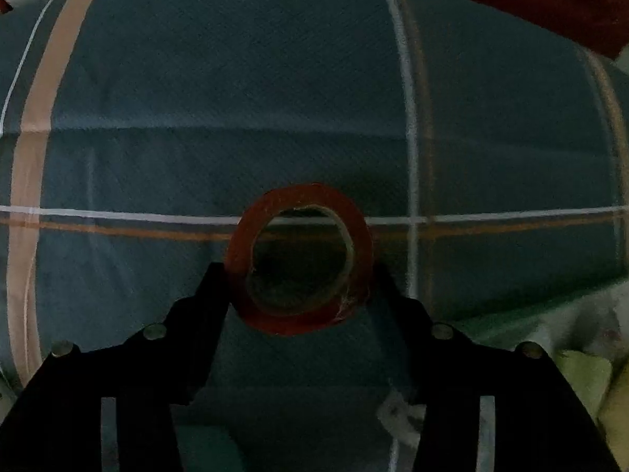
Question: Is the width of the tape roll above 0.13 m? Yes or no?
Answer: no

